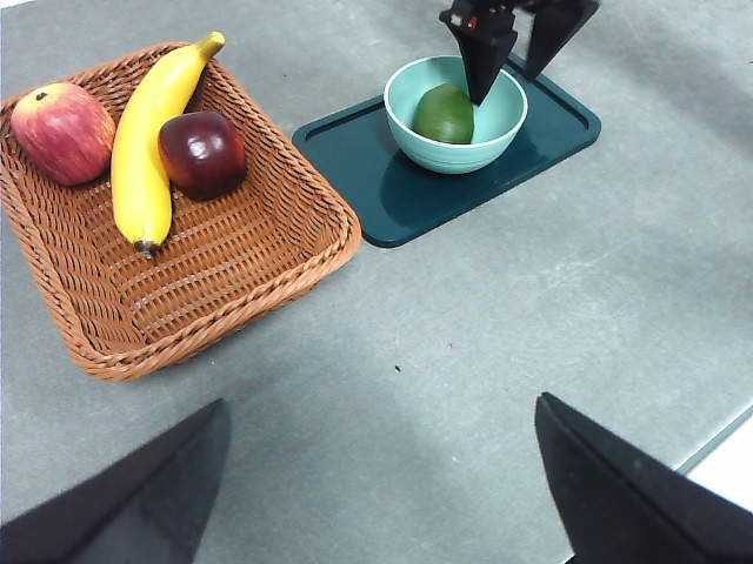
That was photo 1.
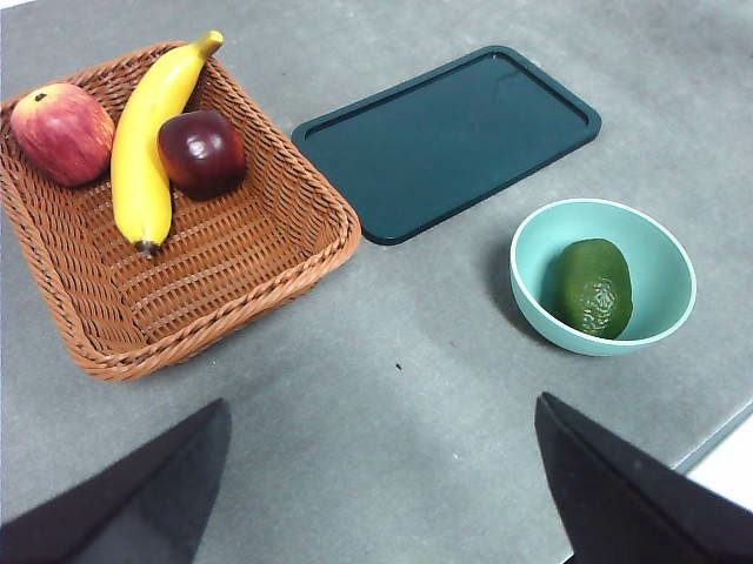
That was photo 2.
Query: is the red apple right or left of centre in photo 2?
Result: left
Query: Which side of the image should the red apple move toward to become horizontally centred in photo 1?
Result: right
